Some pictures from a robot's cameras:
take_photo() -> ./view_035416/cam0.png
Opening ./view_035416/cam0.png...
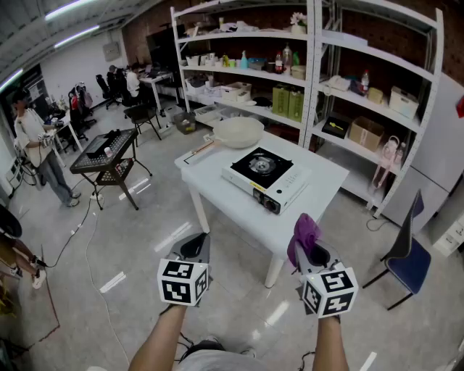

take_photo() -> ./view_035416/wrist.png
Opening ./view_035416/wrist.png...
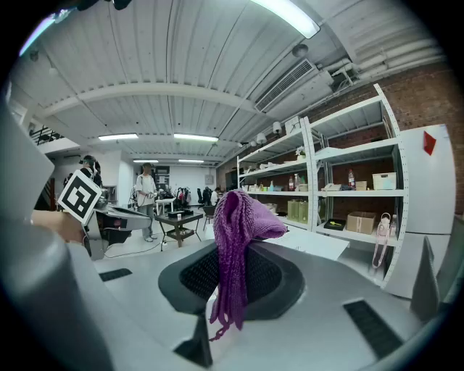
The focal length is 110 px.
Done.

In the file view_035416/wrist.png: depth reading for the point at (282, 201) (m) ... 2.3
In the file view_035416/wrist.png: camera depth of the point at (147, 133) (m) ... 2.8
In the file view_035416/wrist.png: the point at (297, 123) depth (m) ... 1.3
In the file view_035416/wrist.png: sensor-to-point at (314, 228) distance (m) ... 1.1
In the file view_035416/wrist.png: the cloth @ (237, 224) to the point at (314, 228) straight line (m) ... 1.5
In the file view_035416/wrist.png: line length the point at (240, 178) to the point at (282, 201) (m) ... 1.3
